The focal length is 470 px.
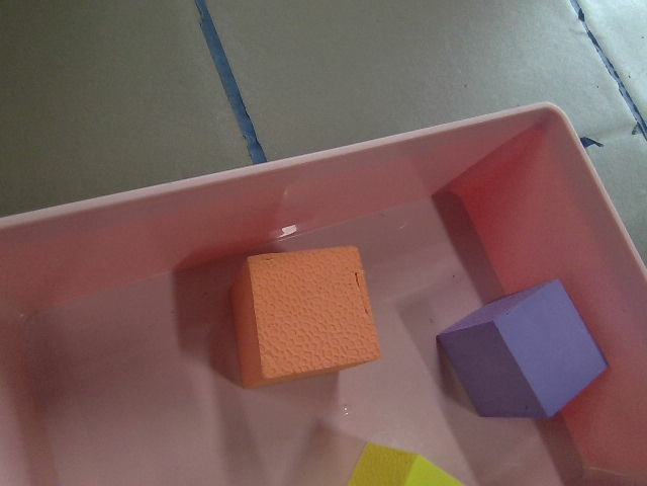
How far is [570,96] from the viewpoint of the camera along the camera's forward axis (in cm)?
45.0

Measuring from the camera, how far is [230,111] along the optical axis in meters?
0.33

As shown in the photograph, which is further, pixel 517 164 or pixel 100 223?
pixel 517 164

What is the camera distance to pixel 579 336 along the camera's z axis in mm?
285

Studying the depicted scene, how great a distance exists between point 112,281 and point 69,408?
0.222ft

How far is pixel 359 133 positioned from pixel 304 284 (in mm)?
163

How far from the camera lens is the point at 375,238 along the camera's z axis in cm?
33.0

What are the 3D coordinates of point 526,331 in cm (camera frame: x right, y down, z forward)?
(11.8, 5.0, 27.4)

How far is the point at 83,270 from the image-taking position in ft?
0.74

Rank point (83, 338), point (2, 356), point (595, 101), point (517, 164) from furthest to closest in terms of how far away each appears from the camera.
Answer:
point (595, 101) → point (517, 164) → point (83, 338) → point (2, 356)

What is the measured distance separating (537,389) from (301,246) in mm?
163

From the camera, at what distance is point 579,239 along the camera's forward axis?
29.1 cm

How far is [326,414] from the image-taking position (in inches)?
11.08

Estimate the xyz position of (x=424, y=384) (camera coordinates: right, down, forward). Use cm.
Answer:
(6.5, 9.0, 30.8)

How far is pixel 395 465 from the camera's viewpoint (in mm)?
241

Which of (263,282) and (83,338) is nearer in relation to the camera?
(263,282)

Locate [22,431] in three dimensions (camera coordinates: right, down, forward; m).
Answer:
(-0.132, 0.082, 0.205)

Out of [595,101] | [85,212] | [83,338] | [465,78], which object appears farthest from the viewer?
[595,101]

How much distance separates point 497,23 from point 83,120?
37.7 centimetres

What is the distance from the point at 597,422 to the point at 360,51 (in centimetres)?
32.3

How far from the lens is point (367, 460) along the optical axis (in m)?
0.27

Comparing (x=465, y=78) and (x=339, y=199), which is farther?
(x=465, y=78)

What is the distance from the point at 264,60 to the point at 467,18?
0.21 m
